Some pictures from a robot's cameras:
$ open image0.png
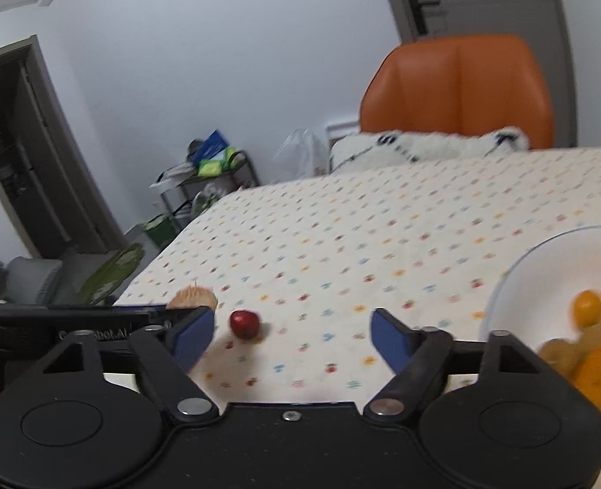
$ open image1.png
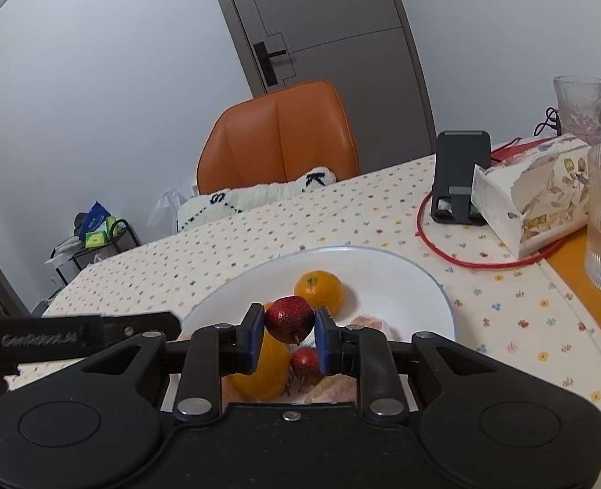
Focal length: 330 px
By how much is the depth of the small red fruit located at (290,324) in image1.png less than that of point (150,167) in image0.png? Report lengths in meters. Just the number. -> 2.09
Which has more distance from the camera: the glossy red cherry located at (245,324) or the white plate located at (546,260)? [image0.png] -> glossy red cherry
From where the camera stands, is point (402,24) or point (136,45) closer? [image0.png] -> point (402,24)
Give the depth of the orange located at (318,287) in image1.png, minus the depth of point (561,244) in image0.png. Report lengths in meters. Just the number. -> 0.07
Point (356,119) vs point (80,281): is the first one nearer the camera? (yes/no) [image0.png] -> yes
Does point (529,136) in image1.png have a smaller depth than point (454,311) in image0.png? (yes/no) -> no
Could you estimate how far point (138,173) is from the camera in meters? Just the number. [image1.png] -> 1.72
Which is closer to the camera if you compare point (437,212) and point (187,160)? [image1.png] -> point (437,212)
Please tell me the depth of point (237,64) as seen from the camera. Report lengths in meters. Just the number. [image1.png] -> 1.46
